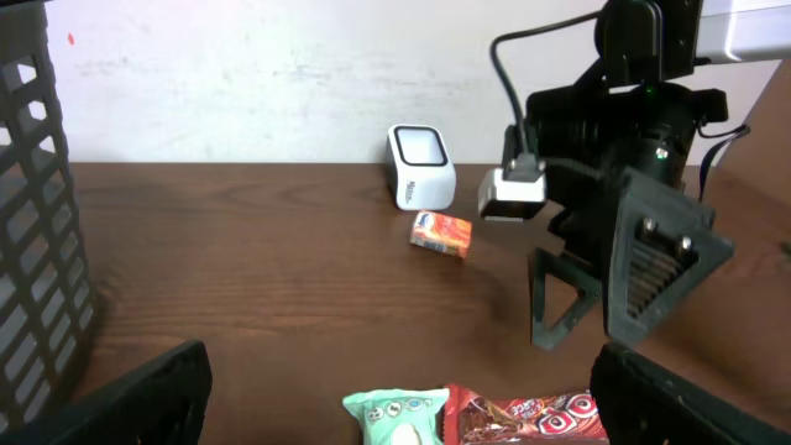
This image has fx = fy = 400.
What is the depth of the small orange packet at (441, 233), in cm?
50.2
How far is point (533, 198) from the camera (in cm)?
27.0
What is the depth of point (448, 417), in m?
0.32
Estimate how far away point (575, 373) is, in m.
0.39
